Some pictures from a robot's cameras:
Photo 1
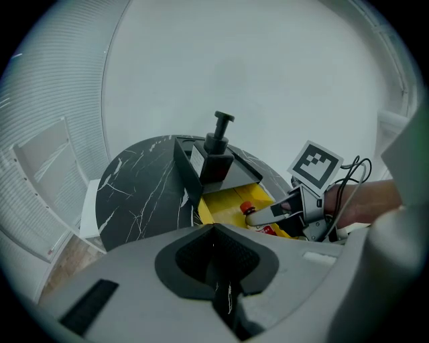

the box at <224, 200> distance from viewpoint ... 26.7 cm
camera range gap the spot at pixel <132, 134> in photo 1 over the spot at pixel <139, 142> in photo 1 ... 34.2 cm
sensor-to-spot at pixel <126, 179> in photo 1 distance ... 22.6 cm
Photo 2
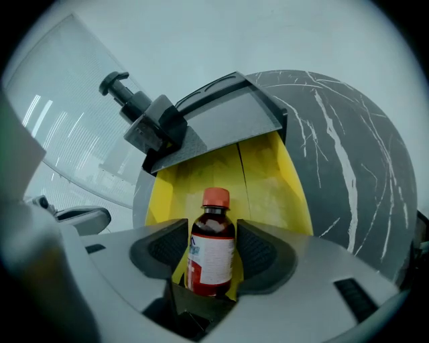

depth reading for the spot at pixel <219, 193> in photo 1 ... 28.2 cm
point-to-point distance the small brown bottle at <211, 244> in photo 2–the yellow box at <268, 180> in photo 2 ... 9.8 cm
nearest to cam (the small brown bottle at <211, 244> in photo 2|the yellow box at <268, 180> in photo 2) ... the small brown bottle
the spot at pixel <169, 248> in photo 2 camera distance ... 6.2 cm
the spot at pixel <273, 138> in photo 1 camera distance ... 70.3 cm
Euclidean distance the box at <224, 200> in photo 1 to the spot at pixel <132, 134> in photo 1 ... 100.0 cm
